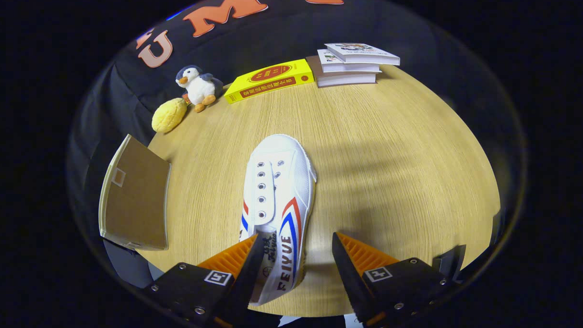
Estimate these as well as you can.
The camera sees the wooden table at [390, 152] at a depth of 0.20 m.
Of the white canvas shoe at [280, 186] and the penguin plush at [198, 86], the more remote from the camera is the penguin plush.
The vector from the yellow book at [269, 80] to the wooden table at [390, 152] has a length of 0.36 m.
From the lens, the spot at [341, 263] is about 0.09 m away.
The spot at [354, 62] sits 0.28 m from the camera.
